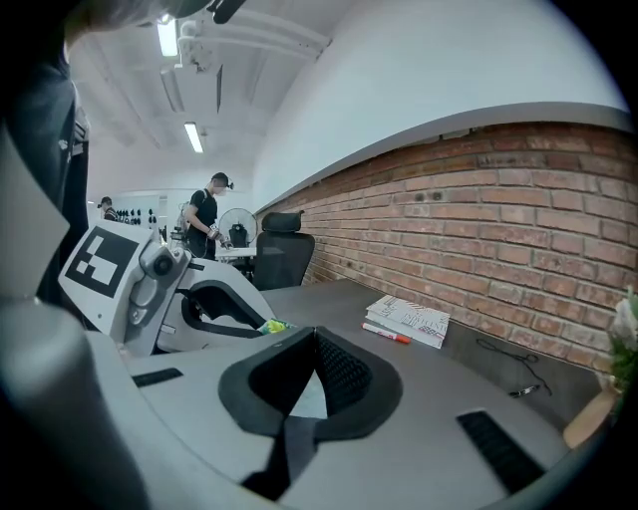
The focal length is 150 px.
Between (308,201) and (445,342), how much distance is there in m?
1.35

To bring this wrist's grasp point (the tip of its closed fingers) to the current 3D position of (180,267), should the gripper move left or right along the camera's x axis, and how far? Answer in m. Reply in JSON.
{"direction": "left", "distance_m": 0.118}

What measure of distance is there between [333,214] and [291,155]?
2.819 feet

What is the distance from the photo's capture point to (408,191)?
561 millimetres

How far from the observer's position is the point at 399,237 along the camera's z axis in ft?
2.02

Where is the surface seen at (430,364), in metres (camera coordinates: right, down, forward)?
(0.268, 0.265, 0.257)

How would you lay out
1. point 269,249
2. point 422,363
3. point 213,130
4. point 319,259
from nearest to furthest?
point 422,363, point 269,249, point 319,259, point 213,130

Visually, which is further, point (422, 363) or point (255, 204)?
point (255, 204)

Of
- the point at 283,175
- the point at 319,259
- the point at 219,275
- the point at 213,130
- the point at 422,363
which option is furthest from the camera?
the point at 213,130

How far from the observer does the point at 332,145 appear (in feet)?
2.56

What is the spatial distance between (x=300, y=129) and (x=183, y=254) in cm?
154.8

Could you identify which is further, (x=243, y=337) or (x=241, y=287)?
(x=241, y=287)

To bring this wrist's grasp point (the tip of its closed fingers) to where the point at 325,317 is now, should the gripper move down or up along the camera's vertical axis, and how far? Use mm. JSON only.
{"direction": "down", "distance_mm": 167}

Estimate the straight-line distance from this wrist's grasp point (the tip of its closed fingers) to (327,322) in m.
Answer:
0.39

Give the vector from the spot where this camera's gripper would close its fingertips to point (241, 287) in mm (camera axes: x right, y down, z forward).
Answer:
(-64, -20, 25)

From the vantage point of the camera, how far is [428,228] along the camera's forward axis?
1.644ft

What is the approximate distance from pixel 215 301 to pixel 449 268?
65.0 cm

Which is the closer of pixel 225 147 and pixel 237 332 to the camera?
pixel 237 332

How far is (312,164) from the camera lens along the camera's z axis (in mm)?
992

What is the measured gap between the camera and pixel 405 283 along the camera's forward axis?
23.36 inches

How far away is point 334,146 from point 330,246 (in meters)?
0.65

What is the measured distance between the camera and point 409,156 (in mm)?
530

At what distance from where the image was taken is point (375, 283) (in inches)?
29.05

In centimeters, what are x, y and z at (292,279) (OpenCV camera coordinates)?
(-16.2, 17.8, 97.9)

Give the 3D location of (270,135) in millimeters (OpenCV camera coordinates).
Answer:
(-844, -2127, 2273)

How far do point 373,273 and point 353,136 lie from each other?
703mm

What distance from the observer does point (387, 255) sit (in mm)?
675
